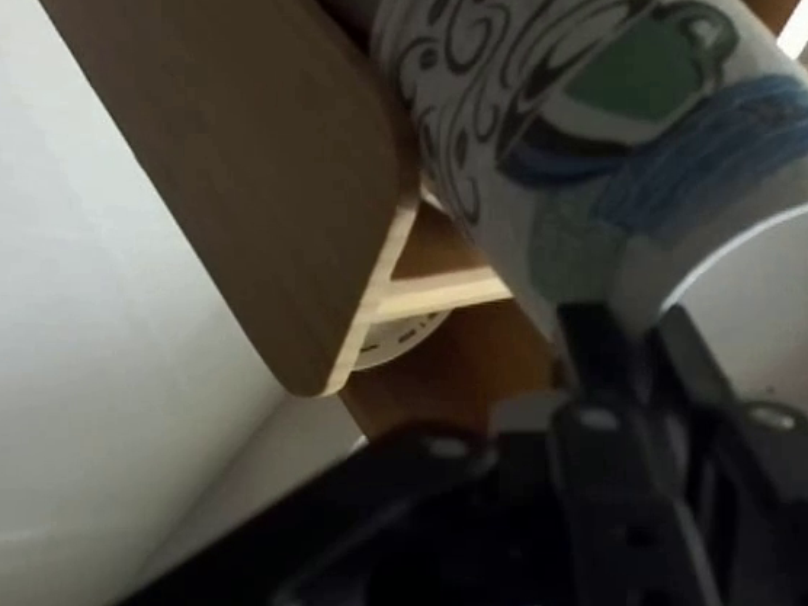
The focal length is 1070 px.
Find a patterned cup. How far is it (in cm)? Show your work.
Position in the image: (659, 176)
Edges: (516, 297), (789, 60)
Span in the image = sqrt((789 - 516)^2 + (297 - 60)^2) = 362 px
Physical span: about 6.3 cm
Distance = focal length * physical span / span in the image = 1070 * 6.3 / 362 = 18.6 cm
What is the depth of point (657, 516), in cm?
10.1
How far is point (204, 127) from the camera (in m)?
0.308
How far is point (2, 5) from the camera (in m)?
0.656
